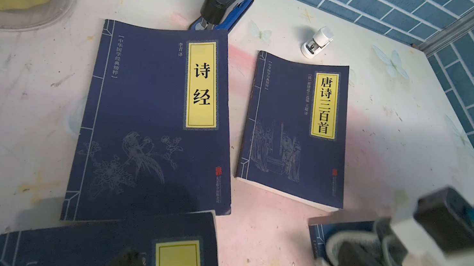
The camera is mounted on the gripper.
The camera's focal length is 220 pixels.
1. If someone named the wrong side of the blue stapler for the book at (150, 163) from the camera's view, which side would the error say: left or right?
right
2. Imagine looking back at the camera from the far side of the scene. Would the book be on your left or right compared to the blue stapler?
right
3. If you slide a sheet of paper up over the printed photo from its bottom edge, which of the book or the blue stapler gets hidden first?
the book
